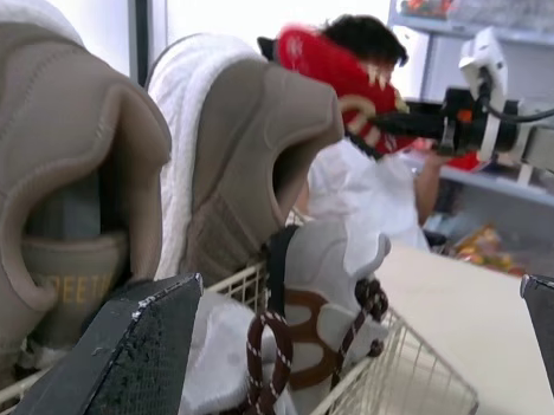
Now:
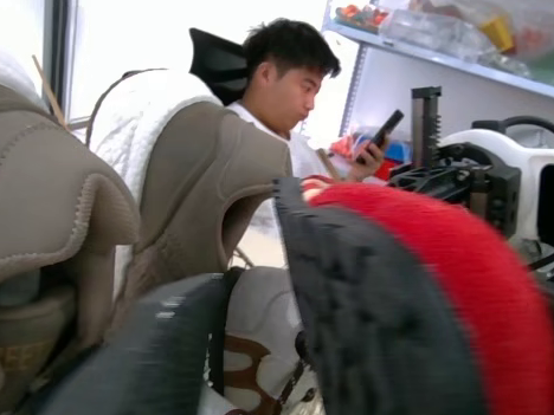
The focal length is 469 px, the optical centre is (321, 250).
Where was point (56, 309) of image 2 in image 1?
[109, 246]
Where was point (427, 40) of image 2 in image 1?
[500, 18]
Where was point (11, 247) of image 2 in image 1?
[45, 157]
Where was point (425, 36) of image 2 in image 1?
[497, 13]
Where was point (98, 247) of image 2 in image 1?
[139, 177]
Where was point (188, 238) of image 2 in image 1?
[240, 190]
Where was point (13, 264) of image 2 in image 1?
[48, 173]
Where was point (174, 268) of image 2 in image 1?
[229, 222]
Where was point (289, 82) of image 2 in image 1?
hidden
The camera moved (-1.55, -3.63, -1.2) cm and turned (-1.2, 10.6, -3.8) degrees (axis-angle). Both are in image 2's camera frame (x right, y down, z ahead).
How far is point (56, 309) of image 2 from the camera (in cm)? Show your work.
In image 1: (109, 246)
Lens distortion: small
Without the rotation = (109, 246) rotated by (1.2, -10.6, 3.8) degrees = (-5, 216)
Disparity in y = 216 - 309 = -93 px
Pixels from centre = 216 - 250 = -34 px
Depth = (focal length * move down - pixels from centre * move ahead) / disparity = (469 * (-3.63) - (-34) * (-1.2)) / (-93) = (-1702.47 - 40.8) / (-93) = -1743.27 / (-93) = 18.7 cm
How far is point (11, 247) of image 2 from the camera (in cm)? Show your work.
In image 1: (45, 157)
Lens distortion: too large to triangulate
Depth: about 13.3 cm
